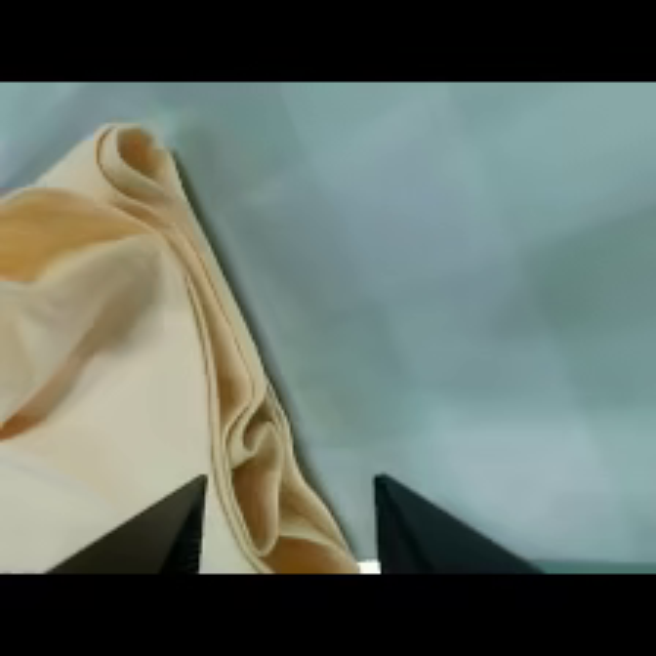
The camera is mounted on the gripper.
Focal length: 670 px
[request] Tell me how far into the scene the spot at (595,171) sits, measured from the camera.
A) 28 cm
B) 14 cm
[reply] B
[request] distance from the spot at (572,449) to the spot at (414,291)?
A) 37 cm
B) 20 cm
C) 11 cm
D) 6 cm
[reply] D
[request] Give me the depth of the spot at (537,467).
A) 18 cm
B) 11 cm
C) 30 cm
[reply] A
[request] Is the spot at (191,203) less than 50 cm from the camera?
A) Yes
B) No
[reply] A
[request] Please report the distance between the lens and the spot at (572,449).
A) 17 cm
B) 33 cm
[reply] A
[request] Say the depth of the spot at (639,388).
A) 16 cm
B) 10 cm
[reply] A
